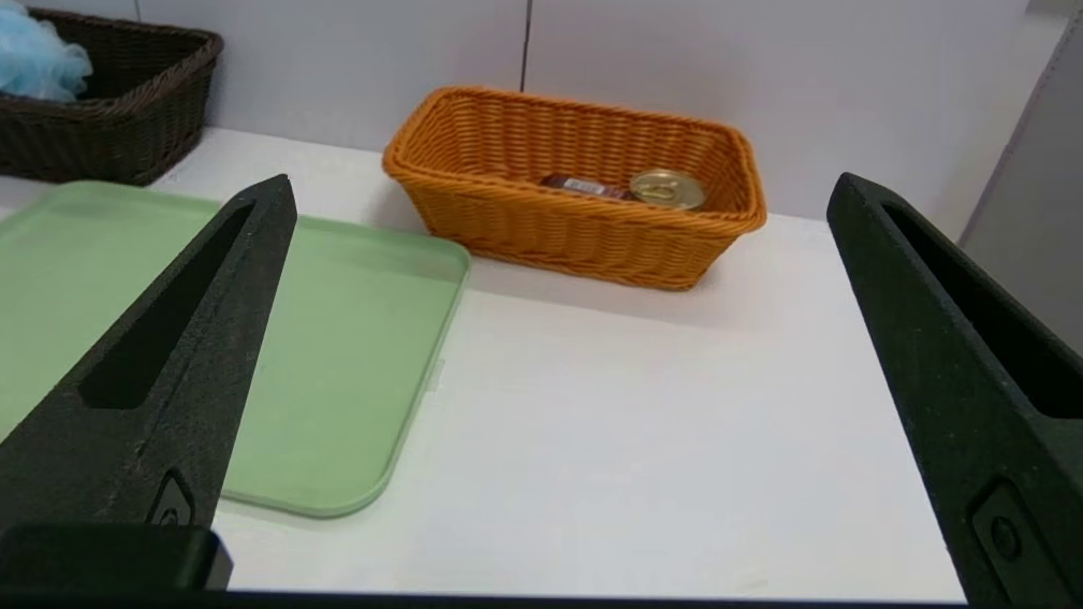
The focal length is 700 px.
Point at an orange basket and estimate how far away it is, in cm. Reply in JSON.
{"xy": [486, 138], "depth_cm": 67.9}
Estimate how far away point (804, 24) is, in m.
0.596
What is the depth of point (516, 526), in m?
0.372
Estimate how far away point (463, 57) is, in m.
0.668
